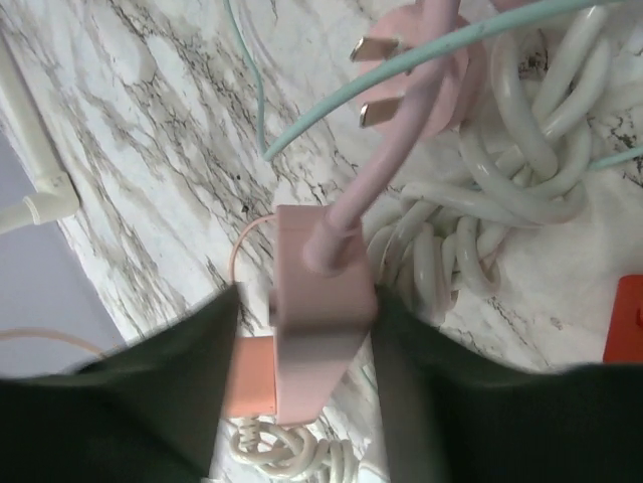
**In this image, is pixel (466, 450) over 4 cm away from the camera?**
yes

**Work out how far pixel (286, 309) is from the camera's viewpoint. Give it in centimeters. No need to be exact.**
roughly 11 cm

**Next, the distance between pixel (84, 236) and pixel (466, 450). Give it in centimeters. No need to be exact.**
roughly 55 cm

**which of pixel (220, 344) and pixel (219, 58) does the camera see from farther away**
pixel (219, 58)

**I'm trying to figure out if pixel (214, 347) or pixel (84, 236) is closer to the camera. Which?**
pixel (214, 347)

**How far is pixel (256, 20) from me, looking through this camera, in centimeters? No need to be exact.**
roughly 20 cm

